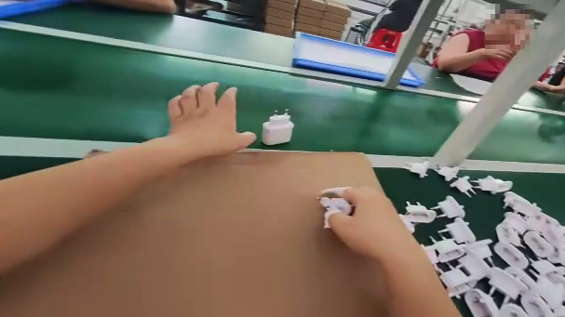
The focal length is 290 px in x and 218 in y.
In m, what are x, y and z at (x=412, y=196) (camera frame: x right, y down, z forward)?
(0.210, 0.088, 0.469)

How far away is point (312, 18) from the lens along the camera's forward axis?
292.6 centimetres

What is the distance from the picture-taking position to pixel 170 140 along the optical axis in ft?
1.357

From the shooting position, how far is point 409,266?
0.270 meters

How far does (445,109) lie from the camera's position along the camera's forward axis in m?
0.996

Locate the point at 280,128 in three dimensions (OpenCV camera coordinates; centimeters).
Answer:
(-0.4, -6.7, 52.8)

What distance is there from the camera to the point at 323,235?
39.7 centimetres

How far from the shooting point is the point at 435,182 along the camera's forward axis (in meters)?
0.499

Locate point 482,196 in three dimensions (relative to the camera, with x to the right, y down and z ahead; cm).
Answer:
(35.9, 10.5, 48.0)

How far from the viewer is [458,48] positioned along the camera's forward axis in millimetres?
1133

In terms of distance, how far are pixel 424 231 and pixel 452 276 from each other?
81 mm

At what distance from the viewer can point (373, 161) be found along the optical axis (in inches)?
20.83

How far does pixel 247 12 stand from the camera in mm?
3258
